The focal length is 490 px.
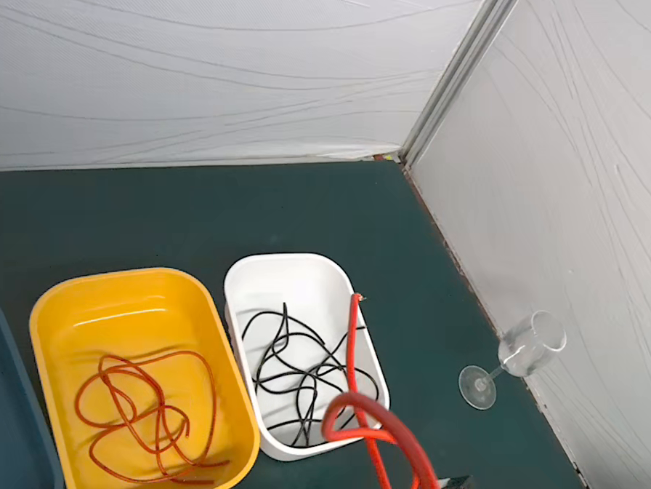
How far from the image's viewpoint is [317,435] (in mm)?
602

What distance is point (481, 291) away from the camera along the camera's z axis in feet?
2.88

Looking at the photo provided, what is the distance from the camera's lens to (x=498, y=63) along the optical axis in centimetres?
80.1

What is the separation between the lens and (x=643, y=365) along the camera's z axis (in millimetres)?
623

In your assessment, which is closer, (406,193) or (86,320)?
(86,320)

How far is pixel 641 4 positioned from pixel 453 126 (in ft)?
1.19

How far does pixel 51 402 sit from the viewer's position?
0.49m

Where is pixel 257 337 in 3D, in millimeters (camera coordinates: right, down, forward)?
(-81, 114, 655)

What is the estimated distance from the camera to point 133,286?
605 millimetres

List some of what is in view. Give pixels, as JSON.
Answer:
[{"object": "red cable", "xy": [397, 439]}]

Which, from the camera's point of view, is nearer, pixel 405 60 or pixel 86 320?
pixel 86 320

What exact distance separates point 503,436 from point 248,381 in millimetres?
389

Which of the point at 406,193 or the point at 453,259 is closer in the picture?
the point at 453,259

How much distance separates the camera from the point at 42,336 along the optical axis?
54.4cm

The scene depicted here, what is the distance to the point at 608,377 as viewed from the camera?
2.202ft

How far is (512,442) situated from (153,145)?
644 millimetres

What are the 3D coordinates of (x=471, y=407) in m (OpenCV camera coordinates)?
(0.220, 0.231, 0.691)

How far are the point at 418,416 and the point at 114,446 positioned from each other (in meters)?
0.36
